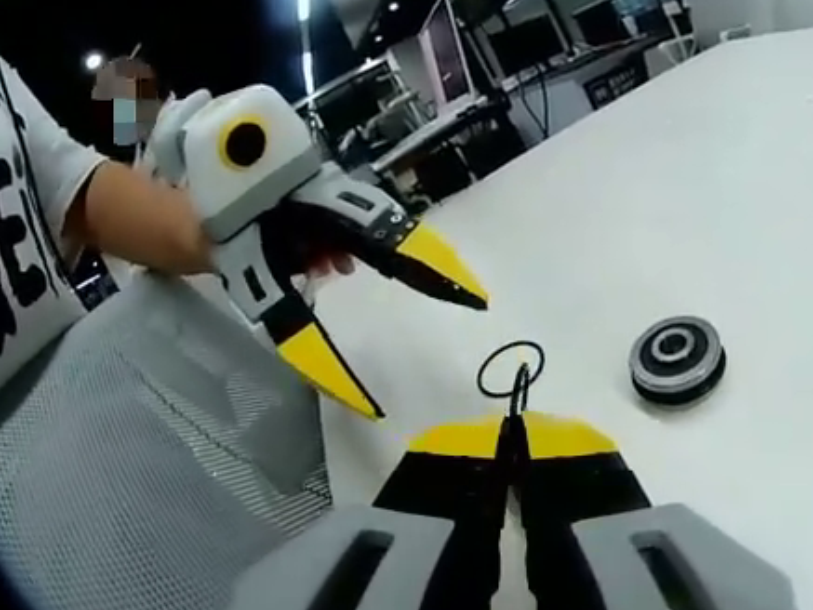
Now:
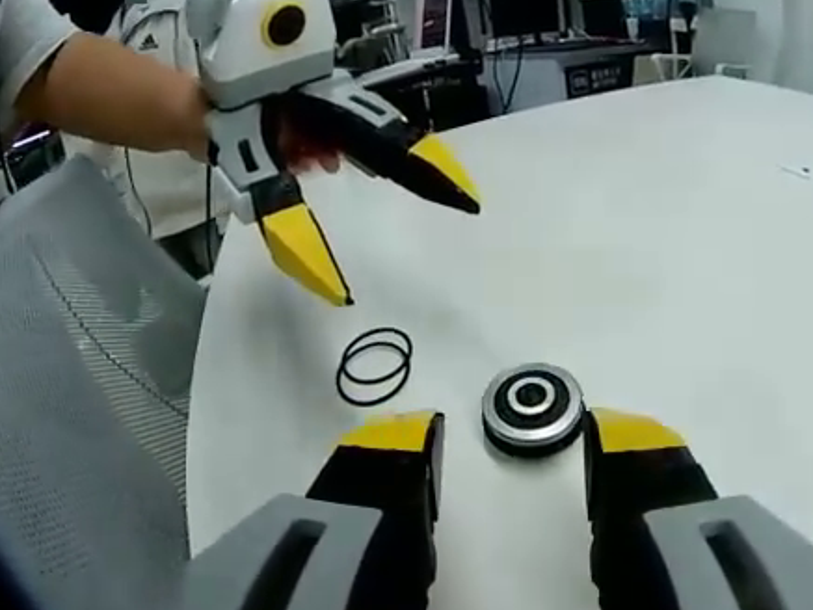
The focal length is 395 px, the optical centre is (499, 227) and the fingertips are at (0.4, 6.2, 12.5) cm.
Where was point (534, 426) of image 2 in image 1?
[679, 372]
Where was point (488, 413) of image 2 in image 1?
[636, 368]
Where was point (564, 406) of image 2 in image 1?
[704, 349]
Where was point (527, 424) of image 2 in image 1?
[671, 372]
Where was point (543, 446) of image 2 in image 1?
[689, 389]
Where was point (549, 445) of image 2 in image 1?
[695, 387]
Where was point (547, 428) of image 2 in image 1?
[691, 371]
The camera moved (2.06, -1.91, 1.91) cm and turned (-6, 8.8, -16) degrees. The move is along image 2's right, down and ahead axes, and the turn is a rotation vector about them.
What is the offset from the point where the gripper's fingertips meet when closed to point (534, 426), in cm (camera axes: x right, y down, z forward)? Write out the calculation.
In image 1: (679, 372)
Lens distortion: noticeable, but triangulation still works here
Without the rotation = (679, 372) rotated by (6, -8.8, 16) degrees = (569, 353)
Disparity in y = 353 - 426 = -73 px
Pixels from centre = 353 - 227 = 126 px
Depth = (focal length × move down - pixels from centre × move ahead) / disparity = (395 × (-1.91) - 126 × 1.91) / (-73) = (-754.45 - 240.66) / (-73) = -995.11 / (-73) = 13.6 cm
Right of the camera ≈ 1.3 cm
Down from the camera ≈ 7.6 cm
From the fingertips = (right, down, depth) - fingertips = (1.3, 7.6, 13.6) - (0.4, 6.2, 12.5) = (0.9, 1.4, 1.1) cm
Is that point where the fingertips would close? maybe
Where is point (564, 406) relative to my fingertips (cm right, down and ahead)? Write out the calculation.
In image 1: (704, 349)
Lens distortion: noticeable, but triangulation still works here
Without the rotation = (704, 349) rotated by (6, -8.8, 16) degrees = (596, 339)
Disparity in y = 339 - 406 = -67 px
Pixels from centre = 339 - 227 = 112 px
Depth = (focal length × move down - pixels from centre × move ahead) / disparity = (395 × (-1.91) - 112 × 1.91) / (-67) = (-754.45 - 213.92) / (-67) = -968.37 / (-67) = 14.5 cm
Right of the camera ≈ 2.6 cm
Down from the camera ≈ 7.1 cm
From the fingertips = (right, down, depth) - fingertips = (2.6, 7.1, 14.5) - (0.4, 6.2, 12.5) = (2.2, 0.9, 2.0) cm
Is that point where the fingertips would close? no
